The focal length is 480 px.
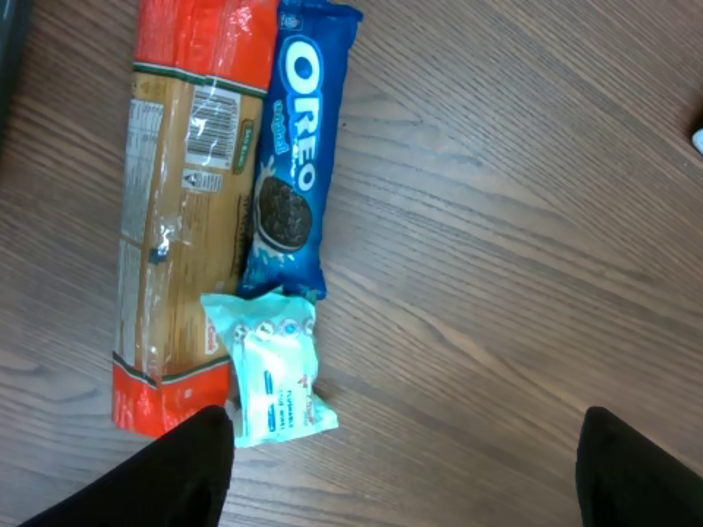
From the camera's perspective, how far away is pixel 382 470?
15.59 inches

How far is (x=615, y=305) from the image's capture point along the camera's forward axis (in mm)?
380

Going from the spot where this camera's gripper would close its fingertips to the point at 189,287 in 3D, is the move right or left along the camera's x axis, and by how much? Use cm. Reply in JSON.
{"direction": "left", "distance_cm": 10.6}

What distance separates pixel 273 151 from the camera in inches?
11.81

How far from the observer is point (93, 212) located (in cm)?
33.0

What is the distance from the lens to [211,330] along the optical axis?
32.2cm

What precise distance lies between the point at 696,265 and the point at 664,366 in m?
0.094

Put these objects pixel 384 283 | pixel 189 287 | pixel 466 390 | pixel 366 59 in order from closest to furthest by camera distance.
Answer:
pixel 189 287, pixel 366 59, pixel 384 283, pixel 466 390

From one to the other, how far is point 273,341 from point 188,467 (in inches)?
9.14

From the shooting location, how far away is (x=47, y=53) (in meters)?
0.308

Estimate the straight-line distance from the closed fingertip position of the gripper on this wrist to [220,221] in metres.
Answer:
0.232

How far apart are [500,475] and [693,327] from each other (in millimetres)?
216

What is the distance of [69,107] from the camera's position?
315 millimetres

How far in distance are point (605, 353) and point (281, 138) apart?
31.7 cm

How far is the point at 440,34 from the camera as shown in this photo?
0.322 m

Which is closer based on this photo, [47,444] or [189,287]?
[189,287]

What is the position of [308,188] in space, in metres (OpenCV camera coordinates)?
(-0.026, -0.048, 0.304)

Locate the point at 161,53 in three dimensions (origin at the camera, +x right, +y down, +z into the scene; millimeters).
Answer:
(-104, -117, 274)

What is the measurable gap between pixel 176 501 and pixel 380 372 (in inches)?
12.01

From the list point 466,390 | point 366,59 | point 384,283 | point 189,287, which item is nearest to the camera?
point 189,287

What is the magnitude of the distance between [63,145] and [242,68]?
0.435ft

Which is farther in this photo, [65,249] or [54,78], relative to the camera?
[65,249]

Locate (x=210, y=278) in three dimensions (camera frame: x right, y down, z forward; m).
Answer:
(-0.088, 0.010, 0.309)

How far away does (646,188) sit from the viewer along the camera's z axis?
359 mm

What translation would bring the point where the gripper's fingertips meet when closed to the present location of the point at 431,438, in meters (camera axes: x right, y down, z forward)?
(0.059, 0.113, 0.298)

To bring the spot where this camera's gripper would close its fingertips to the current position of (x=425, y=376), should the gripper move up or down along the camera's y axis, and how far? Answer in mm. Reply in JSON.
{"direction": "down", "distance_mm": 57}

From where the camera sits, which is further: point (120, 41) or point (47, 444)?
point (47, 444)
